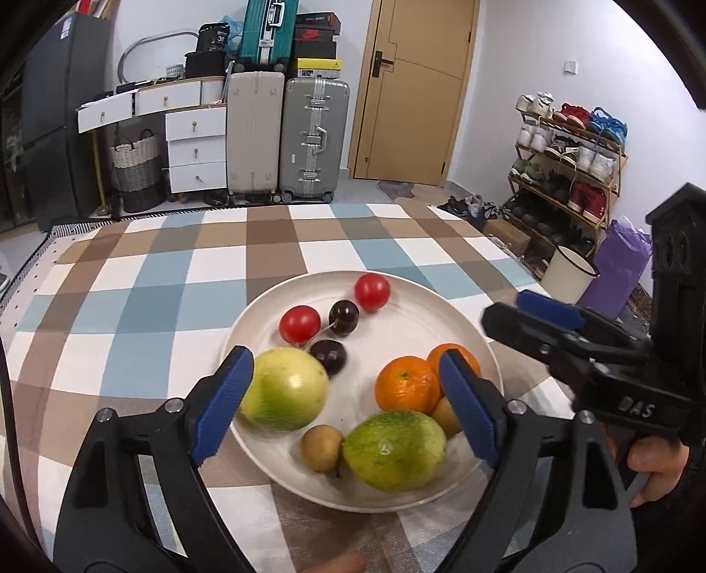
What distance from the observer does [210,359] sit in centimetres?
19.4

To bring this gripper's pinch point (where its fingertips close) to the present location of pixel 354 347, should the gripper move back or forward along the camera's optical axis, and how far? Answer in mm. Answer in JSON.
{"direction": "forward", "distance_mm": 91}

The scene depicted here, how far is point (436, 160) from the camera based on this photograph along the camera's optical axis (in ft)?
8.064

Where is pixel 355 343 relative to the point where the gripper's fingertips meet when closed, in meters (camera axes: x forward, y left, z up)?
(0.094, -0.008, -0.021)

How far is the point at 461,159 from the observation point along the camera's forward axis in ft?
7.992

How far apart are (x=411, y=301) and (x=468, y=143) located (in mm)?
2680

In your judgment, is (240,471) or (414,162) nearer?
(240,471)

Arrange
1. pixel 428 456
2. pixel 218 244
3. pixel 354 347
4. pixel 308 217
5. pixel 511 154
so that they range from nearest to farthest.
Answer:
pixel 428 456, pixel 354 347, pixel 218 244, pixel 308 217, pixel 511 154

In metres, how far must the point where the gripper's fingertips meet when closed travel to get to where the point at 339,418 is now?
0.074

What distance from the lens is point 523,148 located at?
4.190 feet

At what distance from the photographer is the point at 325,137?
147.1 cm

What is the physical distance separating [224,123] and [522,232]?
6.239 ft

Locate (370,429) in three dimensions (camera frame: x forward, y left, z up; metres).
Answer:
(0.126, -0.013, -0.081)

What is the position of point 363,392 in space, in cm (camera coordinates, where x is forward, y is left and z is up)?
(18.9, -1.3, -8.6)

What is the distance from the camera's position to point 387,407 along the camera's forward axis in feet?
0.520

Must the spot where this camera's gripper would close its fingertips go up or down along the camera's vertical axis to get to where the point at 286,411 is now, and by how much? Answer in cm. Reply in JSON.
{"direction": "down", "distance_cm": 4.0}

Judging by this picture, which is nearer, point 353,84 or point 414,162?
point 353,84

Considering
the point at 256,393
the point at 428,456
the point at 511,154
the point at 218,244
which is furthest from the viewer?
the point at 511,154

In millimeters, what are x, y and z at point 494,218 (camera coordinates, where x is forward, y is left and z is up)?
(1662, -1036, 408)

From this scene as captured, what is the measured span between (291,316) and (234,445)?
107 mm

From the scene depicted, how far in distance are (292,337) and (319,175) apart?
155.8 centimetres

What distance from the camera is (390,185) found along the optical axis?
2.383m

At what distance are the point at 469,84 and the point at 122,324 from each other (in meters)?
2.994

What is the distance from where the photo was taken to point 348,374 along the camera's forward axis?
0.658 ft

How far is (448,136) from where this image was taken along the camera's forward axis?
7.597 feet

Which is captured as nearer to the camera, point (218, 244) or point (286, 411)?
point (286, 411)

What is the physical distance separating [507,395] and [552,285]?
1.194 m
